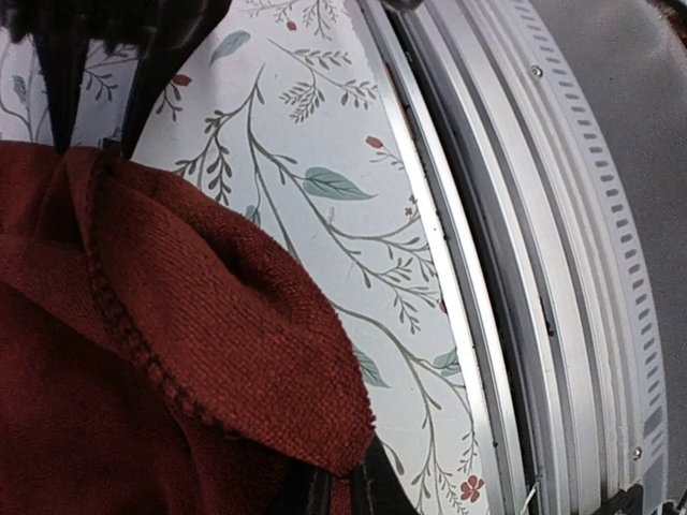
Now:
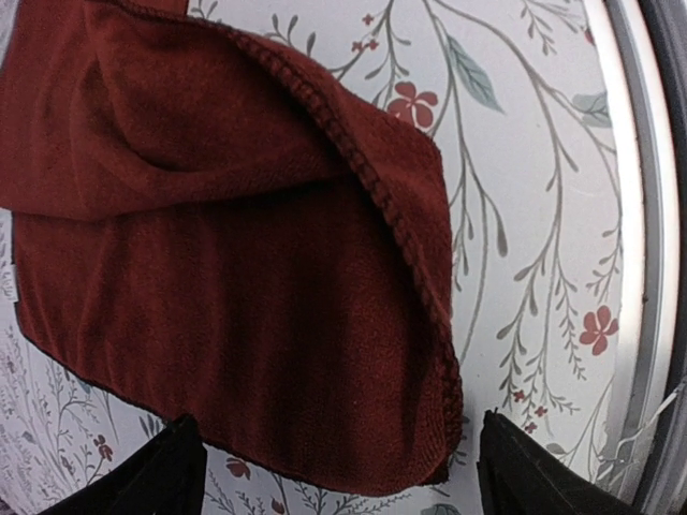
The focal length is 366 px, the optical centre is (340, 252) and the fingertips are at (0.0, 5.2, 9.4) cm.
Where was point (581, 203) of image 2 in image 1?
[446, 426]
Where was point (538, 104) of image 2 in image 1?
[410, 374]
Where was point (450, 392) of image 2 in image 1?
out of view
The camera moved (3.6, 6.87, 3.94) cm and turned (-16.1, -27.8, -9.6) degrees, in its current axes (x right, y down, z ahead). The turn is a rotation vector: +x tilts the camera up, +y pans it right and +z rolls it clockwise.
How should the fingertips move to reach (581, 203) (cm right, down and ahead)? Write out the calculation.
Same point in image 1: (446, 426)
Lens distortion: too large to triangulate
Depth by eye ≈ 9.3 cm
Right of the camera ≈ 7.3 cm
Down from the camera ≈ -1.5 cm
Offset = (right, down, depth) − fingertips = (7.3, -1.5, 9.3) − (0.0, 5.2, 9.4) = (7.3, -6.7, -0.1) cm
Between the fingers? no
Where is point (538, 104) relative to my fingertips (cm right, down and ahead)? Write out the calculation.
Same point in image 1: (410, 374)
Lens distortion: too large to triangulate
Depth by eye ≈ 9.5 cm
Right of the camera ≈ 6.1 cm
Down from the camera ≈ -4.5 cm
Offset = (right, down, depth) − fingertips = (6.1, -4.5, 9.5) − (0.0, 5.2, 9.4) = (6.1, -9.7, 0.1) cm
Between the fingers? no
